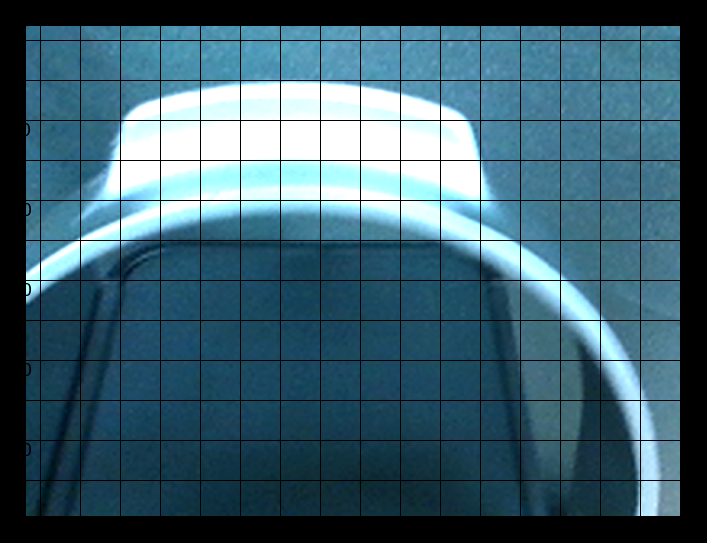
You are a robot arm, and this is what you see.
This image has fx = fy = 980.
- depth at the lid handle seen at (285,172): 13.9 cm
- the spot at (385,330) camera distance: 28.3 cm
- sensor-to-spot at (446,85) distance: 39.4 cm
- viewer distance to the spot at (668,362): 48.1 cm
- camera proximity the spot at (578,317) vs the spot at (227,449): the spot at (578,317)
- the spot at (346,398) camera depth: 26.5 cm
